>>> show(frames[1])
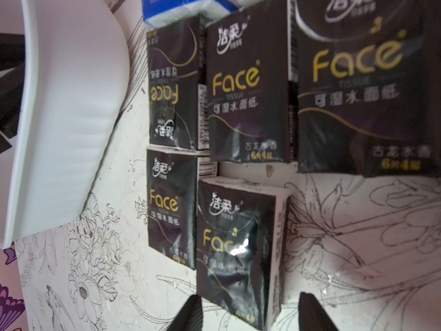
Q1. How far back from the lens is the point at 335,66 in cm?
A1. 7.5cm

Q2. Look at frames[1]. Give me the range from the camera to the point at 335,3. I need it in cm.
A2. 7.5cm

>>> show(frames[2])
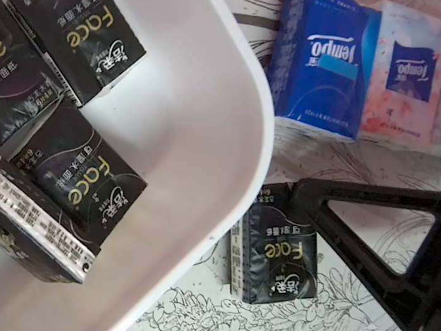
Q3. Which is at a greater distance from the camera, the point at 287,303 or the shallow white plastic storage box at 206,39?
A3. the point at 287,303

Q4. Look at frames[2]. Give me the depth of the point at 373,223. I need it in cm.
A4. 33.8cm

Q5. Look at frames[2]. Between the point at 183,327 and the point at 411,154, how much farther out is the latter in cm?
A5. 8.1cm

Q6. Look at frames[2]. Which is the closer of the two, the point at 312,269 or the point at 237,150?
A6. the point at 237,150

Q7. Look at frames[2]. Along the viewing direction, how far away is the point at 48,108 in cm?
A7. 19.5cm

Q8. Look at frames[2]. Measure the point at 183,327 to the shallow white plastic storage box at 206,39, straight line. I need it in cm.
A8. 16.0cm

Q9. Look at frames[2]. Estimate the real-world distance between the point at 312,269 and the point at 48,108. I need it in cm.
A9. 17.3cm

